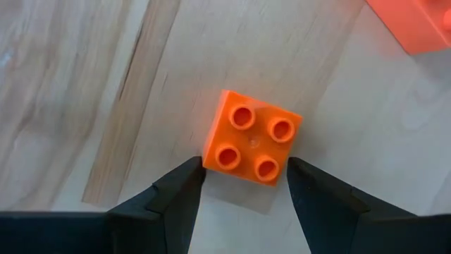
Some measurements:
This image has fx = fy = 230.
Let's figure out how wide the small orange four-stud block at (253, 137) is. 1.3in.
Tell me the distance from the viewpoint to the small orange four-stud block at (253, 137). 3.7in.
